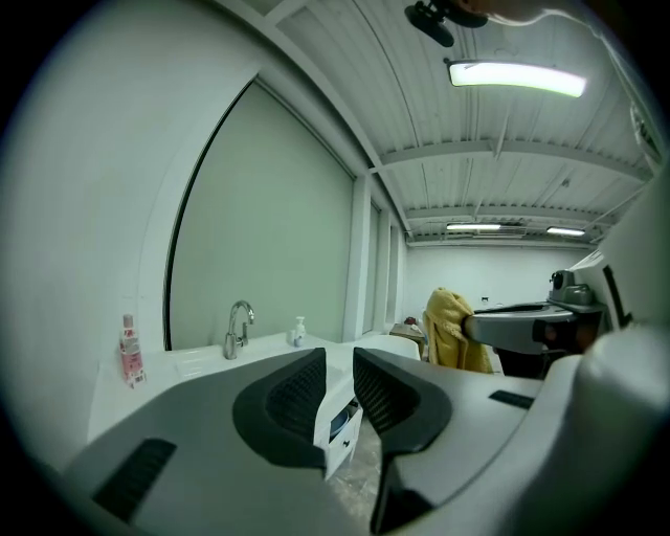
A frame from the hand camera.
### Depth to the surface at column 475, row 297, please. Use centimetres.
About 316.3 centimetres.

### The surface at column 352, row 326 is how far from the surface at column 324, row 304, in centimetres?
It's about 51.0 centimetres.

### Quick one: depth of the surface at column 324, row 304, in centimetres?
Approximately 144.0 centimetres.

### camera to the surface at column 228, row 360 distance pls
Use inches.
Its depth is about 20.4 inches.

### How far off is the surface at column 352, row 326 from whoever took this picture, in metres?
It's about 1.713 metres away.

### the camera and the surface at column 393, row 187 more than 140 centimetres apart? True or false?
true

